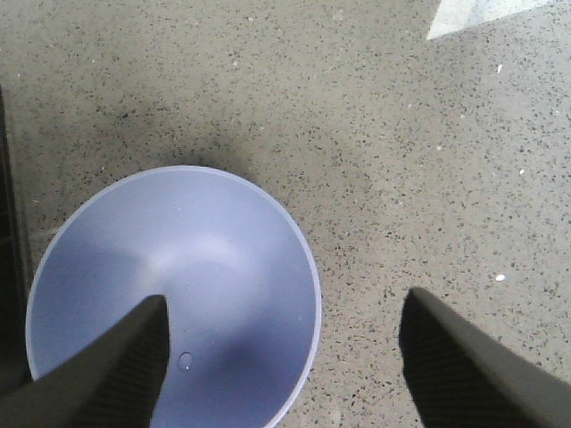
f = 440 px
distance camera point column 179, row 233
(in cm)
Approx. 29.2 centimetres
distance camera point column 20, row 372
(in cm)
Approx. 28.3 centimetres
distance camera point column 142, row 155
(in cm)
Approx. 32.7 centimetres
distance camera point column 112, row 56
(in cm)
Approx. 35.4 centimetres
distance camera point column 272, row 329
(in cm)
Approx. 26.4 centimetres
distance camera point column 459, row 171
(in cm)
Approx. 30.9 centimetres
